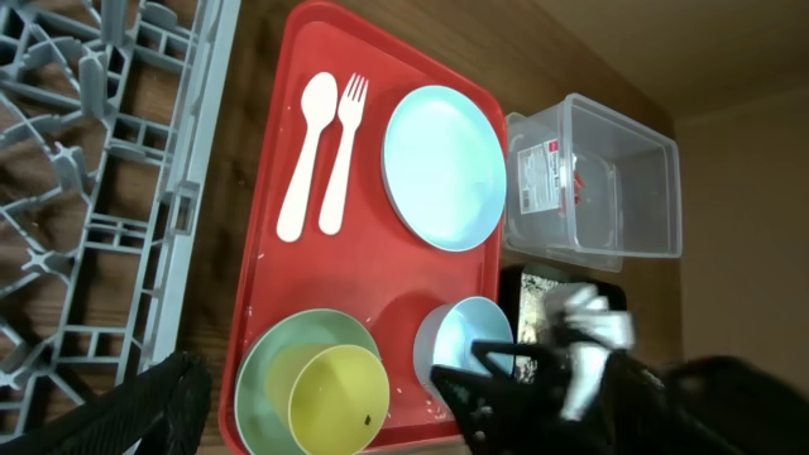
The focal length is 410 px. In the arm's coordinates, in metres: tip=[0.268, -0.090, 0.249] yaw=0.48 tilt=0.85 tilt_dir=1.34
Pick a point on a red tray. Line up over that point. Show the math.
Red tray: at (367, 268)
Where the gripper would land: (192, 313)
Gap right in the picture ≈ 0.149 m
Gap up in the picture ≈ 0.039 m
Picture right, in the arm's axes = (cos(yaw), sin(yaw)) = (cos(0.48), sin(0.48)) = (0.887, 0.462)
Picture up, in the arm's axes = (-sin(yaw), cos(yaw)) = (-0.462, 0.887)
Move = gap right × picture right + gap up × picture up = 0.149 × (0.887, 0.462) + 0.039 × (-0.462, 0.887) = (0.114, 0.103) m
New position = tip + move = (0.268, -0.090) + (0.114, 0.103) = (0.382, 0.013) m
Distance to move = √(0.114² + 0.103²) = 0.154 m
Lined up before moving (within 0.02 m)? 0.154 ≥ 0.02, so no
